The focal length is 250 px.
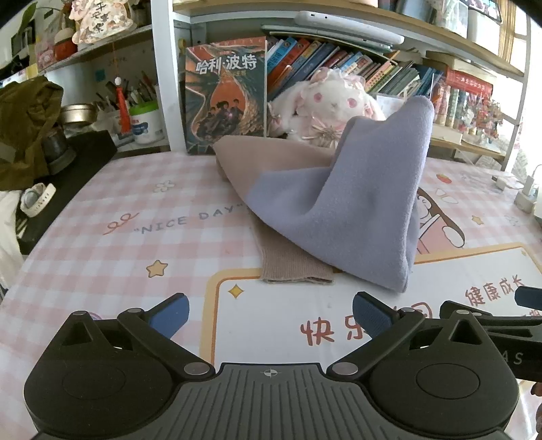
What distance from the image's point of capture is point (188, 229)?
31.1 cm

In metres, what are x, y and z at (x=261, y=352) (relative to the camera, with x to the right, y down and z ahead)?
(-0.009, 0.098, 0.193)

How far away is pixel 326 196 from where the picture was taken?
0.776 ft

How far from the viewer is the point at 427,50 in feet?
1.610

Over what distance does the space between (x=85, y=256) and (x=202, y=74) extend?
38.4 centimetres

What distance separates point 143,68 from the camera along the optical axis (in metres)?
0.585

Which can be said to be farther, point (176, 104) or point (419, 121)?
point (176, 104)

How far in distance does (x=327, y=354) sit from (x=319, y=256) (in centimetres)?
9.9

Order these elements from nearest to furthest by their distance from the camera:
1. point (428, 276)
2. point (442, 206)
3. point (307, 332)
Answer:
point (307, 332)
point (428, 276)
point (442, 206)

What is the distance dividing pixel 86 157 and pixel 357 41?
635 mm

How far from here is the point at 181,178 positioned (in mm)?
415

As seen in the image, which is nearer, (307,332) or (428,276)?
(307,332)

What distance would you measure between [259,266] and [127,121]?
0.493 metres

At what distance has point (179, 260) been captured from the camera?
27.1cm

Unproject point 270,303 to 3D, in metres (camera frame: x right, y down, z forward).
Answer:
(-0.001, 0.065, 0.230)

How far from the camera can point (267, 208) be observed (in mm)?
269

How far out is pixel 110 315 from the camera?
8.29 inches

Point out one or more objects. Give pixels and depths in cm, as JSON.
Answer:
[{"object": "plush rabbit", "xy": [325, 102], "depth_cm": 39.8}, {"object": "printed desk mat", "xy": [136, 237], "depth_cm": 30.1}, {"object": "bookshelf", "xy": [339, 61], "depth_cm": 45.6}]
